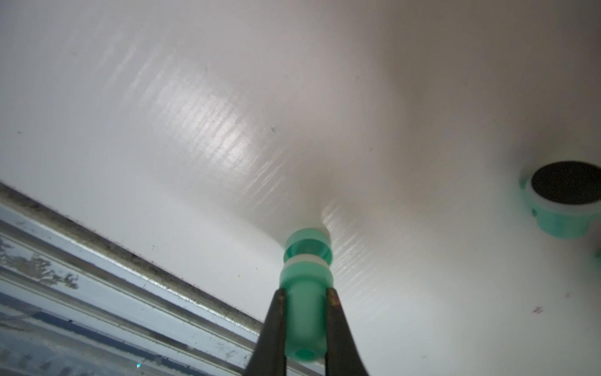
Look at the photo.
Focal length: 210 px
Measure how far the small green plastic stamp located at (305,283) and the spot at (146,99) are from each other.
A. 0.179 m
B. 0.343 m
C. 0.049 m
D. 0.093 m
D. 0.093 m
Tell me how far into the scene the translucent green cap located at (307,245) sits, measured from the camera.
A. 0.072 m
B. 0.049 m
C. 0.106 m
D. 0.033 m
C. 0.106 m
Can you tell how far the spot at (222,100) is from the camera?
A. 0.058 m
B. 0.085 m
B. 0.085 m
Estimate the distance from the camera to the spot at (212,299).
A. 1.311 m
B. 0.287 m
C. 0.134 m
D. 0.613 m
C. 0.134 m
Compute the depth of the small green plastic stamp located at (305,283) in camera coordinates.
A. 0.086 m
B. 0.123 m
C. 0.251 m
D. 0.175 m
A. 0.086 m
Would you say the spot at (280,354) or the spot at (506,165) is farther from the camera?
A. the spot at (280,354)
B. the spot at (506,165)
B. the spot at (506,165)
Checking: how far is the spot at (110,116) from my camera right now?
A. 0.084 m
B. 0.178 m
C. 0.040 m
A. 0.084 m
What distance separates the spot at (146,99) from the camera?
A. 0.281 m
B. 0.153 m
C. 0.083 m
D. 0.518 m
C. 0.083 m
